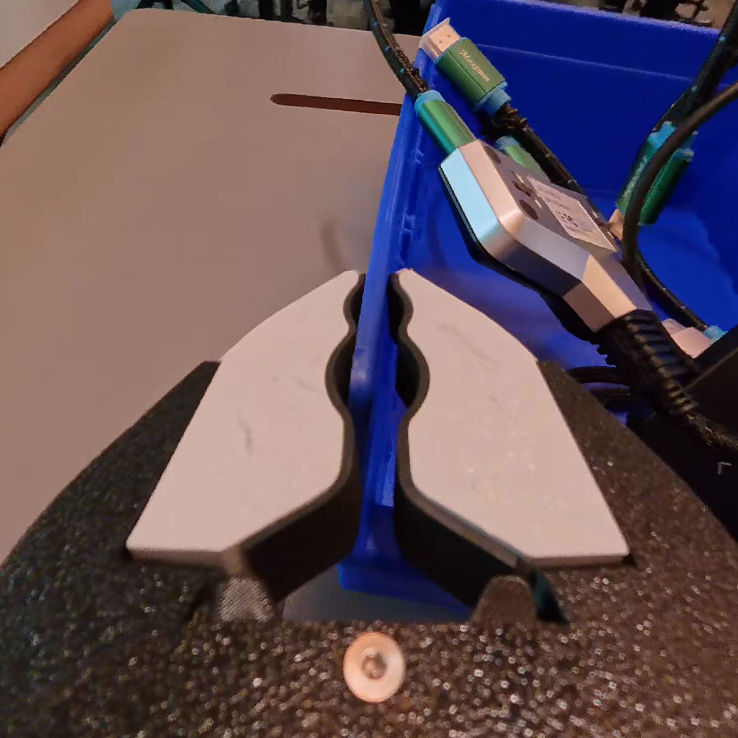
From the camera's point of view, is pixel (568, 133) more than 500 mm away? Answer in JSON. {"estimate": false}
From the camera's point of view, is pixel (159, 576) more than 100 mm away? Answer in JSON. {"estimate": false}
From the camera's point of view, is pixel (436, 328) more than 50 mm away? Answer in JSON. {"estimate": true}
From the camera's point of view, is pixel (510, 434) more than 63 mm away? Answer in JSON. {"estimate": true}
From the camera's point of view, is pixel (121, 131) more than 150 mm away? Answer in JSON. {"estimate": true}
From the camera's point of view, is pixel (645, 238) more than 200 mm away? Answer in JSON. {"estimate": true}
